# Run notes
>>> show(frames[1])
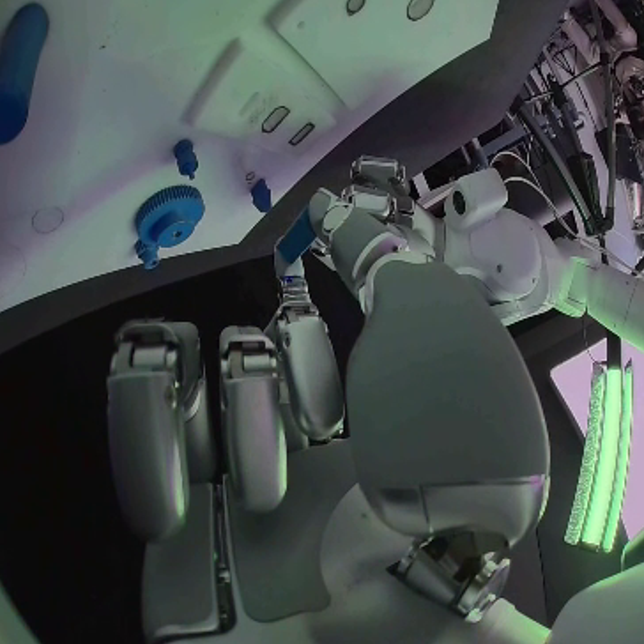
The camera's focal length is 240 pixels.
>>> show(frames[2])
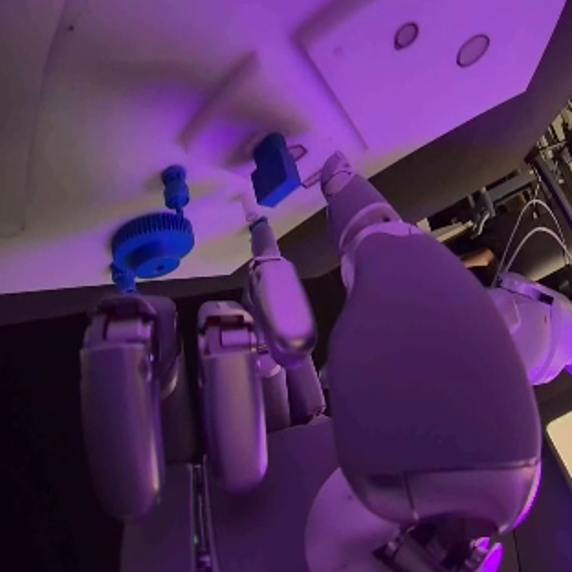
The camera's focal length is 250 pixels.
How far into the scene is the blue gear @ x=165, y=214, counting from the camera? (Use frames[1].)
0.160 m from the camera.
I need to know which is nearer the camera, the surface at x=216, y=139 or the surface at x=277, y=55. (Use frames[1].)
The surface at x=277, y=55, it seems.
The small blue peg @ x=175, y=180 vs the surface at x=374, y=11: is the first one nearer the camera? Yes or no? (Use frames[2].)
No.
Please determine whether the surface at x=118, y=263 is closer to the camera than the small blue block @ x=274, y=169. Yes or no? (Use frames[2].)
No.
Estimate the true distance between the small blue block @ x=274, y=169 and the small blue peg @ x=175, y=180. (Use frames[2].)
About 0.054 m.
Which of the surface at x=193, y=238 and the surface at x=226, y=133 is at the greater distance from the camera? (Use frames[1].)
The surface at x=193, y=238 is the more distant one.
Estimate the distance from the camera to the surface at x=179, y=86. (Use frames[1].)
Roughly 0.089 m.
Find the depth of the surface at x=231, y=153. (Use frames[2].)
The surface at x=231, y=153 sits about 0.120 m away.
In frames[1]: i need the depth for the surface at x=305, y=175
Estimated at 0.273 m.
